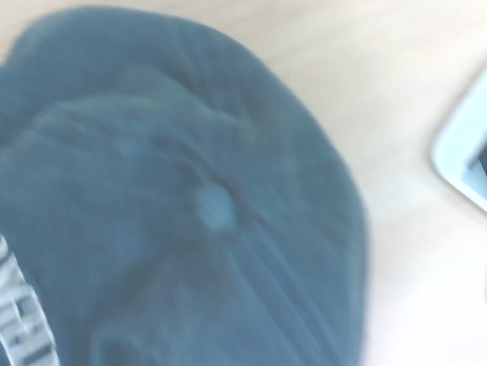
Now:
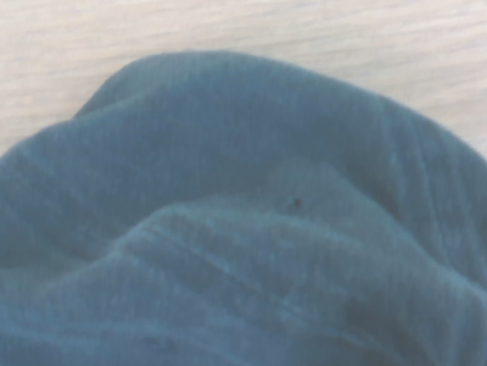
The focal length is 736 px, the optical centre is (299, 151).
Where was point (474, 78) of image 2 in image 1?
out of view
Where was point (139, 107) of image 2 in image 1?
[33, 52]
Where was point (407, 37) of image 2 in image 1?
out of view
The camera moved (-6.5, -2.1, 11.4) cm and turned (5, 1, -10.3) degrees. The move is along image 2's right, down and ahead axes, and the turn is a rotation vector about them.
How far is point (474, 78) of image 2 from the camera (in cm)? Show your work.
In image 1: out of view, so can't triangulate
Estimated depth ≈ 22.0 cm
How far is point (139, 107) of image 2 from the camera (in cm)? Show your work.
In image 1: (33, 52)
Lens distortion: small
Without the rotation = (33, 52) rotated by (-5, -1, 10.3) degrees = (38, 69)
Disparity in x = 38 - 139 = -101 px
Pixels from centre = 38 - 299 = -261 px
Depth = (focal length × move right - pixels from centre × move ahead) / disparity = (736 × (-6.5) - (-261) × 11.4) / (-101) = (-4784 - (-2975.4)) / (-101) = -1808.6 / (-101) = 17.9 cm
